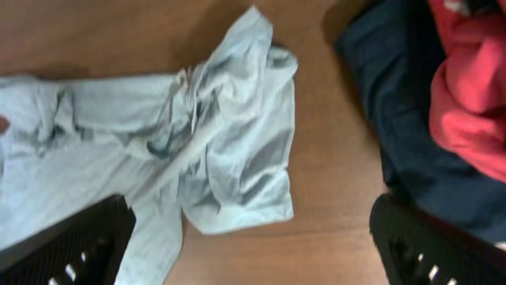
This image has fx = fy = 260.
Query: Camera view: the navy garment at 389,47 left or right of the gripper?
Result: Right
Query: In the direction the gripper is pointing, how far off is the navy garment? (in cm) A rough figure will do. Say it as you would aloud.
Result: Sixteen centimetres
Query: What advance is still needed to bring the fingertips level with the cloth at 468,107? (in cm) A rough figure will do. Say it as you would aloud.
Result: Nine centimetres
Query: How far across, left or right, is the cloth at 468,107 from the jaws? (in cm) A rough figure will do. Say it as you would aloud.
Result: Right fifteen centimetres
